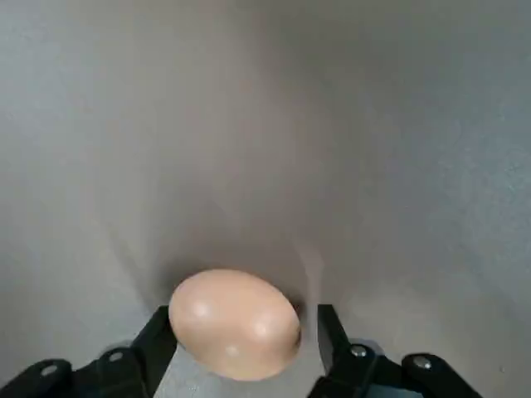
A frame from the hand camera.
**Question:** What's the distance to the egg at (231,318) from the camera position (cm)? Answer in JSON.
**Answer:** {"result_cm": 12.9}

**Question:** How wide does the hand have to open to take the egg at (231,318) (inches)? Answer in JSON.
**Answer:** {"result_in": 2.3}

